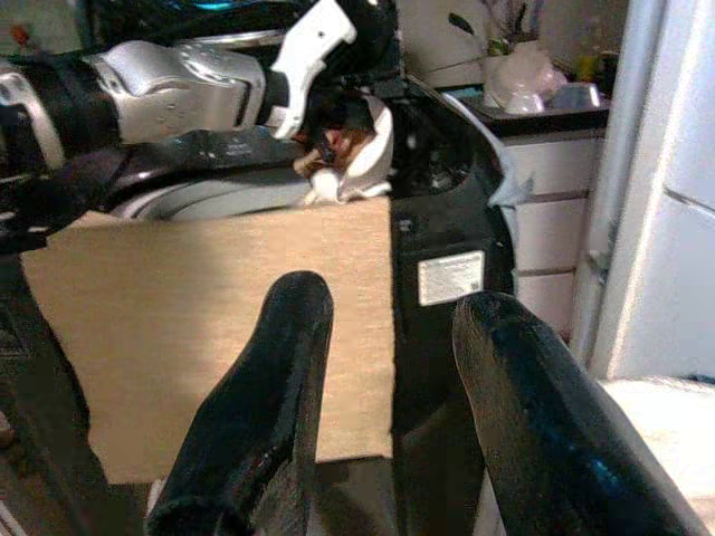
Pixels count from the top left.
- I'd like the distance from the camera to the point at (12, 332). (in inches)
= 16.8
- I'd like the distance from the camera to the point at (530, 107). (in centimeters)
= 103.5
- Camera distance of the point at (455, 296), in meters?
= 0.445
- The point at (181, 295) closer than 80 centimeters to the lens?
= yes
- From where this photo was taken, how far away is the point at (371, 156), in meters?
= 0.433
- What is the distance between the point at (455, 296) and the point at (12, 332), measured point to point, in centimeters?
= 42.4
